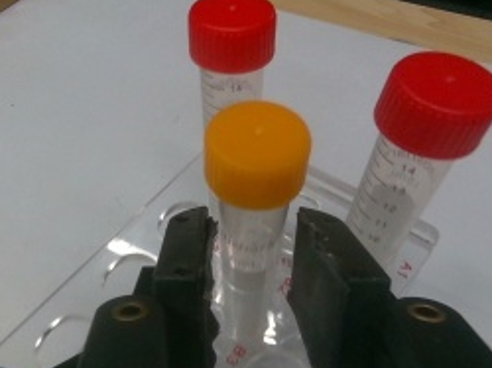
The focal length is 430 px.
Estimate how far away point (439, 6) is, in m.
1.470
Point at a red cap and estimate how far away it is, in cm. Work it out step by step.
Location: (233, 18)
Endpoints: (189, 32), (274, 32)
Apparent span = 274 - 189 = 85 px
True span ≈ 1.9 cm
Distance from the camera = focal length · true span / apparent span = 430 · 1.9 / 85 = 9.6 cm
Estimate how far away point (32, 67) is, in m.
0.301
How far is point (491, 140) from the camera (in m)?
0.246
